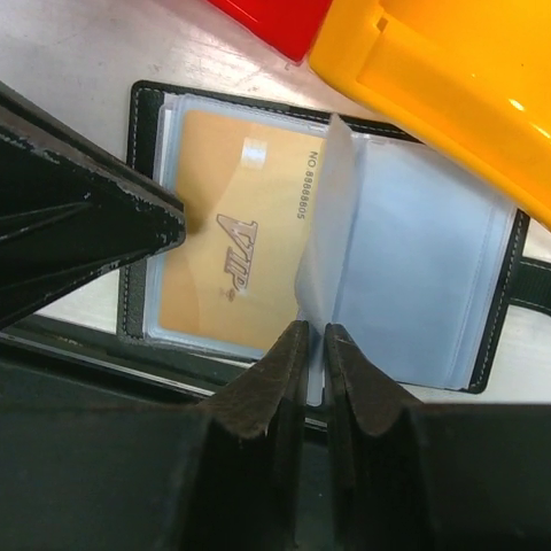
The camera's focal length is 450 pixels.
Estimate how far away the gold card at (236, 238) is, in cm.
18.1
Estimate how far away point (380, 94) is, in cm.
13.9
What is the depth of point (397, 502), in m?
0.046
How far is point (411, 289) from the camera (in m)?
0.185
